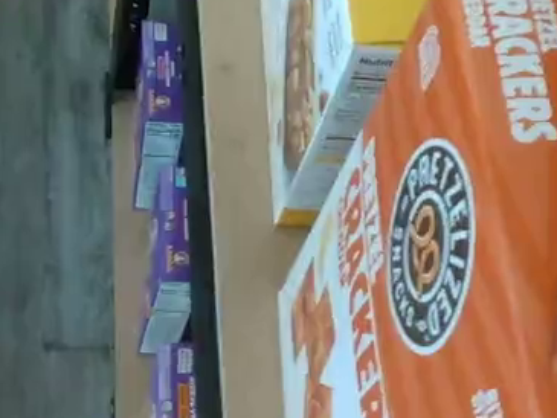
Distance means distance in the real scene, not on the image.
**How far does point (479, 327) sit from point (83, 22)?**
50.5 inches

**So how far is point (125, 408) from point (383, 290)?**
33.0 inches

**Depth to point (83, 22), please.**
55.4 inches

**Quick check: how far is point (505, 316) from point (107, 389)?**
38.7 inches

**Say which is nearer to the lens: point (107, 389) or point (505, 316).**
point (505, 316)

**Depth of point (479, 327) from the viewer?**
8.2 inches

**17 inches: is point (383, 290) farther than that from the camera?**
nope

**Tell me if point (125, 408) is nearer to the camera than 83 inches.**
yep

